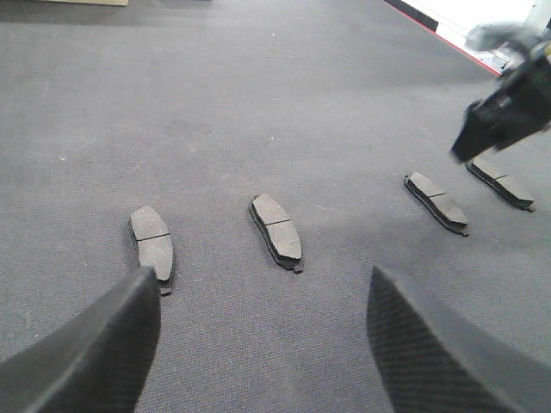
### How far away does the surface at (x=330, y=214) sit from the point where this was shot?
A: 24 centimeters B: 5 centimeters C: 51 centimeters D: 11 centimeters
C

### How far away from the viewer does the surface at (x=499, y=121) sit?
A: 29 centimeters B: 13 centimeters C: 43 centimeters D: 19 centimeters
C

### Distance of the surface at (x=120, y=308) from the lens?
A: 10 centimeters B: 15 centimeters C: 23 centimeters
A

